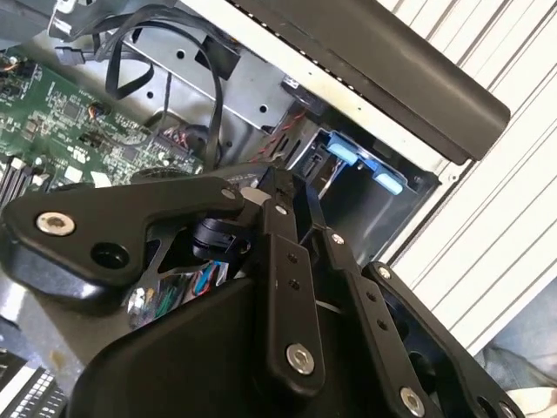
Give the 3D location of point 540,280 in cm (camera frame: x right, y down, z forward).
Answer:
(30.8, 8.5, 40.0)

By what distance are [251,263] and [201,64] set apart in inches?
6.48

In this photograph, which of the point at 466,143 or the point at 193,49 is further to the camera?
the point at 193,49

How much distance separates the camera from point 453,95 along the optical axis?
0.524 ft

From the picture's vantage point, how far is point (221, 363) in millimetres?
64

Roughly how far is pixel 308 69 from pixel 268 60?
18 millimetres

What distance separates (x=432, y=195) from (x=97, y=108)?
0.866ft

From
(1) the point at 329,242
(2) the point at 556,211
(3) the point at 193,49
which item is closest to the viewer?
(1) the point at 329,242

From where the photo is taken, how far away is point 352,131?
182 mm

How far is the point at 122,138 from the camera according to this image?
305 mm

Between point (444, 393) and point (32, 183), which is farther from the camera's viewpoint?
point (32, 183)

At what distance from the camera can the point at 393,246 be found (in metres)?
0.189

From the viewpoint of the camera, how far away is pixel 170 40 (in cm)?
20.9

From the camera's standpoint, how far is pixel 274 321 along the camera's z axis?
0.069 m

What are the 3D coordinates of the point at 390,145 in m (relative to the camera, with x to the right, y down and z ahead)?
(0.055, -0.030, 0.167)

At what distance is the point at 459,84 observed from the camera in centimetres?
16.0

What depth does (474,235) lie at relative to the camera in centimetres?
37.6

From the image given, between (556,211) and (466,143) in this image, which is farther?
(556,211)

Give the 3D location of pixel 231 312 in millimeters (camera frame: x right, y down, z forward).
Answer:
(-10, 23, 76)

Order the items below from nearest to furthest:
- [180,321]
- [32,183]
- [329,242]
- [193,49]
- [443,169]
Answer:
[180,321] → [329,242] → [443,169] → [193,49] → [32,183]

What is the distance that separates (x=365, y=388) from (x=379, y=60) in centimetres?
13.4

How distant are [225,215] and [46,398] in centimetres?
36.9
